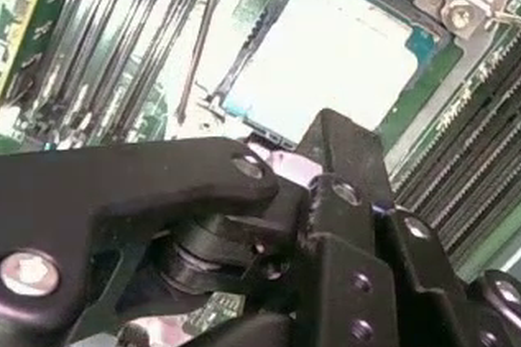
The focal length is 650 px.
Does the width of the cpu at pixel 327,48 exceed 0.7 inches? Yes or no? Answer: Yes.
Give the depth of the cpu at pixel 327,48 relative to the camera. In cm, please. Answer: Around 19.0 centimetres.
